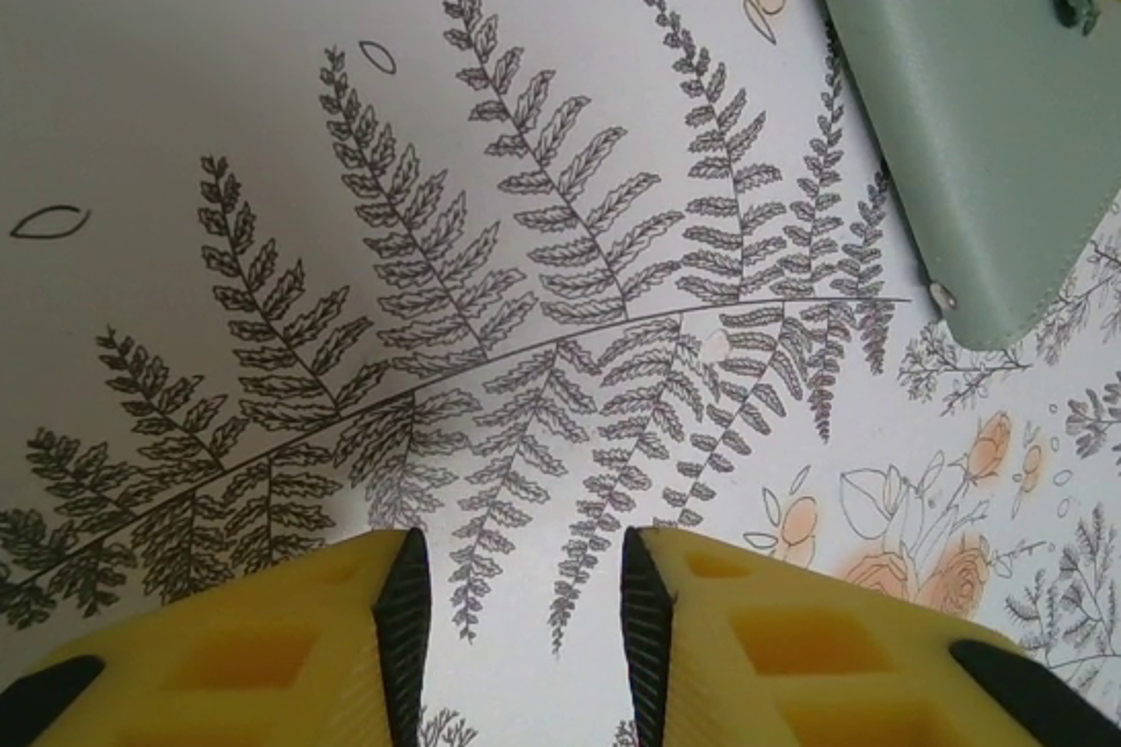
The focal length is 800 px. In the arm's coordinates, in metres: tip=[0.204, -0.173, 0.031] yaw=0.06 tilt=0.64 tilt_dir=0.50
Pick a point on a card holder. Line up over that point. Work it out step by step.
Card holder: pixel (986, 66)
Spot straight below the gripper: (444, 499)
Offset right in the picture ≈ 0.099 m
Offset up in the picture ≈ 0.058 m
Picture right, in the arm's axes = (cos(yaw), sin(yaw)) = (cos(0.06), sin(0.06)) = (0.998, 0.060)
Picture up, in the arm's axes = (-sin(yaw), cos(yaw)) = (-0.060, 0.998)
Move = offset right × picture right + offset up × picture up = 0.099 × (0.998, 0.060) + 0.058 × (-0.060, 0.998) = (0.095, 0.064) m
Target = tip + move = (0.204, -0.173) + (0.095, 0.064) = (0.299, -0.109) m
Length of the move = √(0.095² + 0.064²) = 0.115 m
Lined up before moving (within 0.02 m)? 0.115 ≥ 0.02, so no
